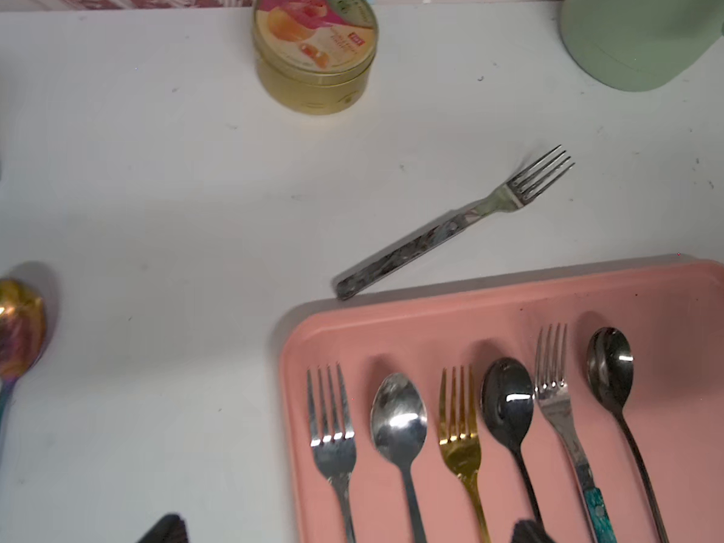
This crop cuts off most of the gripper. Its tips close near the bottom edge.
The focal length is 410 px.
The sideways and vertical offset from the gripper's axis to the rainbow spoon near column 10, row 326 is 19.8 centimeters left and 3.0 centimeters down.
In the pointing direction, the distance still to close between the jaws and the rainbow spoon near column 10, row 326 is 14.4 centimeters.
